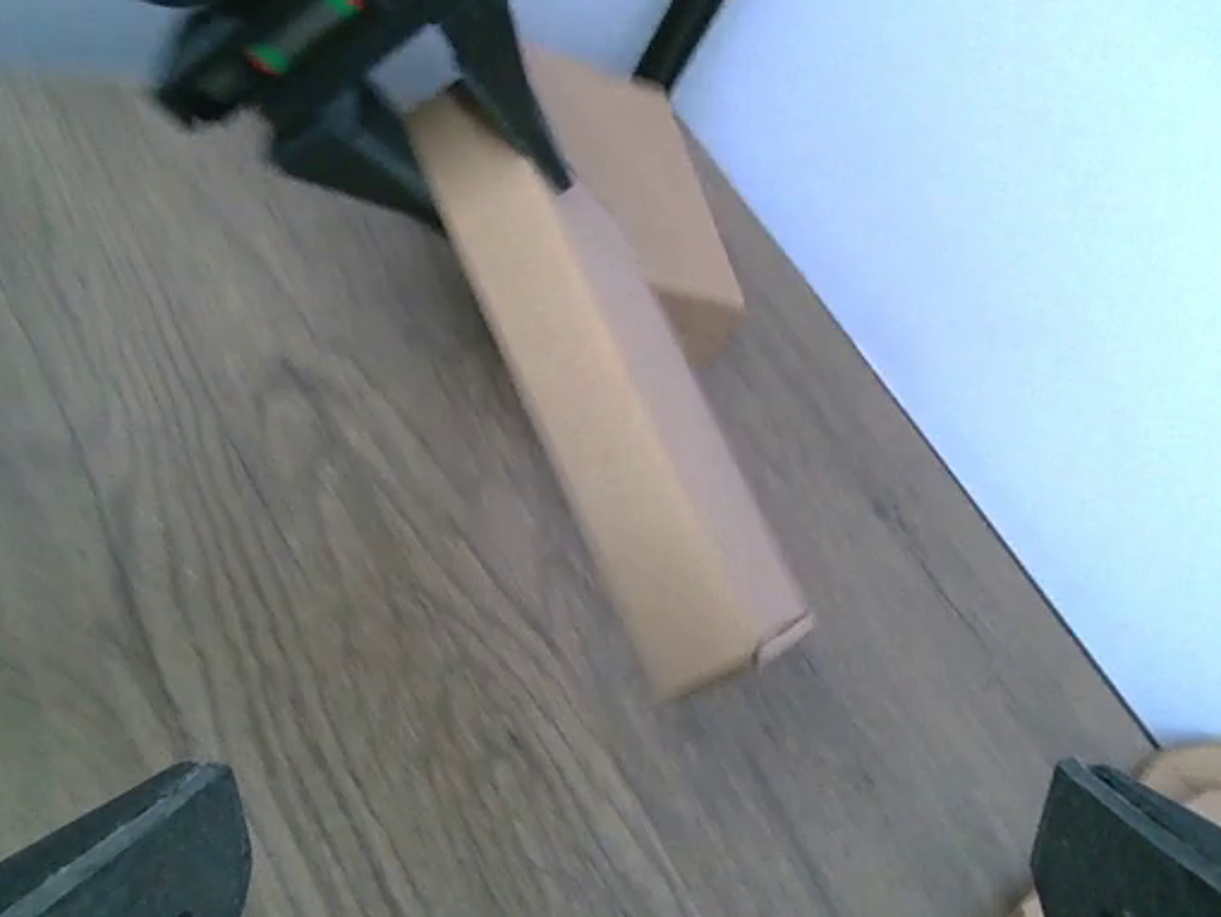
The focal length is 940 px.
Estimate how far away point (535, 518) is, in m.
0.461
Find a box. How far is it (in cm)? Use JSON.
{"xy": [693, 568], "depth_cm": 26.3}
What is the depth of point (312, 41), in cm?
23.3
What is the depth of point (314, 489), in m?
0.411
